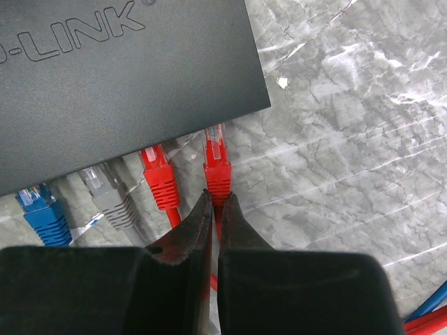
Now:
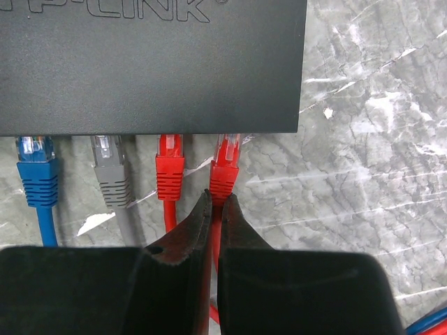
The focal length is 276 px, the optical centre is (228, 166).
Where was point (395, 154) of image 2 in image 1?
[368, 111]
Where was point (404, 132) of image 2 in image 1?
[373, 86]
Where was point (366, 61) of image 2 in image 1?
[312, 17]
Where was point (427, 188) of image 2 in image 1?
[413, 140]
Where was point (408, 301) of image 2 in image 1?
[417, 261]
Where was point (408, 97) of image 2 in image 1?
[370, 46]
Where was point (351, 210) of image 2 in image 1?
[333, 178]
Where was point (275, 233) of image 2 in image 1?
[256, 216]
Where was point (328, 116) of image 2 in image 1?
[284, 86]
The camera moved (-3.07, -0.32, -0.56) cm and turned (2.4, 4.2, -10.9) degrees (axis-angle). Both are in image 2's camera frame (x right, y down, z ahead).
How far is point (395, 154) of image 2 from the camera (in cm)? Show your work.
Match in image 1: (368, 111)
Lens distortion: small
With the camera's turn undone = (368, 111) rotated by (-2.4, -4.2, 10.9) degrees = (349, 149)
Parallax in x = 349 - 395 = -46 px
Pixels from centre = 349 - 228 = 121 px
Depth = (focal length · move right - pixels from centre · move ahead) / parallax = (276 · (-3.07) - 121 · (-0.56)) / (-46) = (-847.32 - (-67.76)) / (-46) = -779.56 / (-46) = 16.9 cm
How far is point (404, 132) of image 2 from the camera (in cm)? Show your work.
Match in image 1: (373, 86)
Lens distortion: small
With the camera's turn undone = (373, 86) rotated by (-2.4, -4.2, 10.9) degrees = (358, 127)
Parallax in x = 358 - 404 = -46 px
Pixels from centre = 358 - 228 = 130 px
Depth = (focal length · move right - pixels from centre · move ahead) / parallax = (276 · (-3.07) - 130 · (-0.56)) / (-46) = (-847.32 - (-72.8)) / (-46) = -774.52 / (-46) = 16.8 cm
